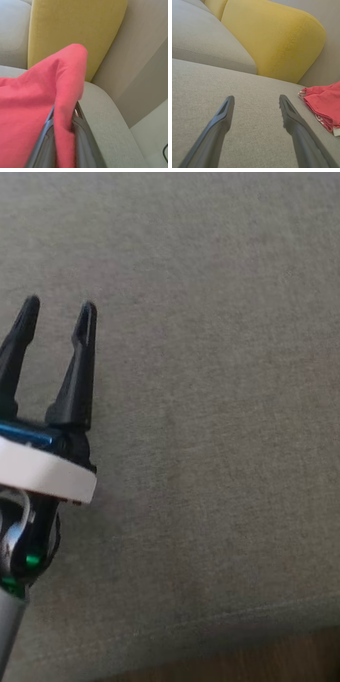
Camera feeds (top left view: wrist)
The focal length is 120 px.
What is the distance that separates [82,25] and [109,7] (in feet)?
0.304

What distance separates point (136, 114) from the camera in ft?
1.764

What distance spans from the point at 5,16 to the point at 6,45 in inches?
12.83

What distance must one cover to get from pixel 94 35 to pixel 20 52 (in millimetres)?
312

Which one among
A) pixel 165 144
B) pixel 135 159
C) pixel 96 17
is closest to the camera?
pixel 135 159

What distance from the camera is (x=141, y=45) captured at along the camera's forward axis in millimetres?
377

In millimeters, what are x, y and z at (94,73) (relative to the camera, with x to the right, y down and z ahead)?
(44, -47, 541)

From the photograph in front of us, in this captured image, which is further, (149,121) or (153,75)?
(149,121)

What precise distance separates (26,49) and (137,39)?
1.446ft

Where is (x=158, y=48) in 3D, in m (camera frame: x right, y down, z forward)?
(0.192, -0.091, 0.335)

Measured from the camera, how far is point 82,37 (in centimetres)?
41.0

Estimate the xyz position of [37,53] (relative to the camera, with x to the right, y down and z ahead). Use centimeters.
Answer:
(-17.0, -11.3, 41.2)

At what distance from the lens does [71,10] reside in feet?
1.138

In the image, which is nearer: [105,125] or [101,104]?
[105,125]

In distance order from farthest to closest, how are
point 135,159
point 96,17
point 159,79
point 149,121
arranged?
point 149,121 → point 159,79 → point 96,17 → point 135,159

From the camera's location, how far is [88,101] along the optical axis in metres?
0.331

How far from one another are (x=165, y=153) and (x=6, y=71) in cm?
64.2

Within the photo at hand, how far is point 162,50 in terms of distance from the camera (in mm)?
342

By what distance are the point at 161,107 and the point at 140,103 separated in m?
0.119

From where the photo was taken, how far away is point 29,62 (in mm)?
451

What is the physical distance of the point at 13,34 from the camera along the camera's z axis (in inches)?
19.92

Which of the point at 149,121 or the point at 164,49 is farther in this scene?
the point at 149,121

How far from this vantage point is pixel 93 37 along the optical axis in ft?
1.376
